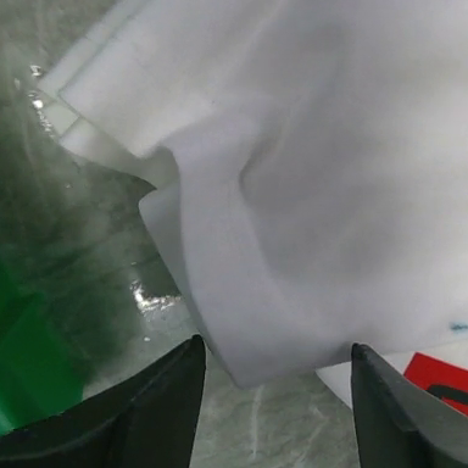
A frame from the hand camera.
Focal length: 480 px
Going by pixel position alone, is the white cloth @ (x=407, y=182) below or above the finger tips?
above
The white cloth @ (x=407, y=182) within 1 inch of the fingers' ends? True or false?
false
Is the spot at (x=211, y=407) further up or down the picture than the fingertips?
down
